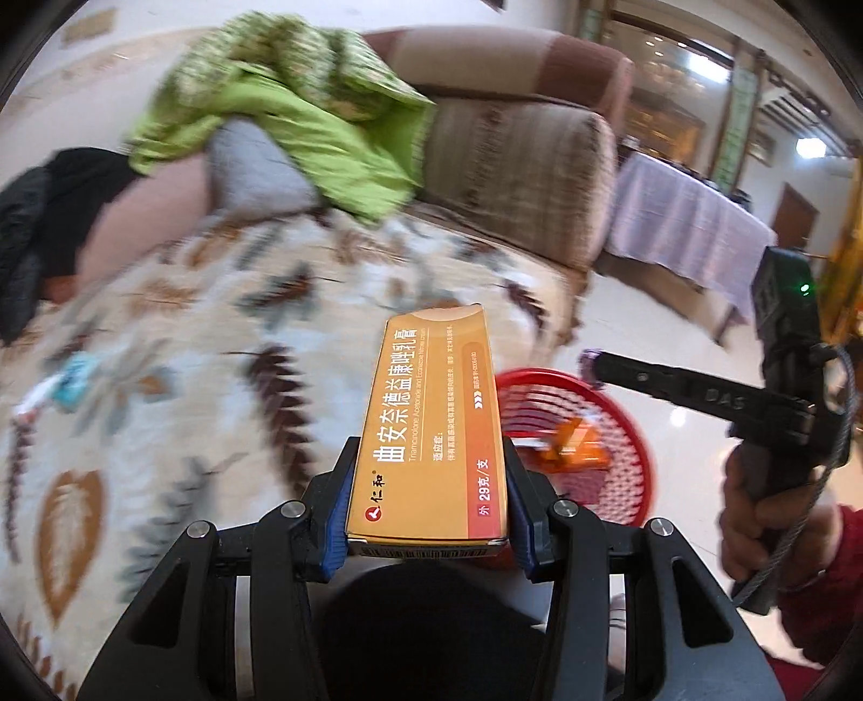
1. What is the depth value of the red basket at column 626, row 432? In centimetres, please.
approximately 31.0 cm
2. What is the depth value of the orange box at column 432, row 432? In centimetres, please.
approximately 10.5 cm
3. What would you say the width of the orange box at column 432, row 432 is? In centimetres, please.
approximately 4.5 cm
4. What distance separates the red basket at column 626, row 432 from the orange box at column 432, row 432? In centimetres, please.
approximately 30.0 cm
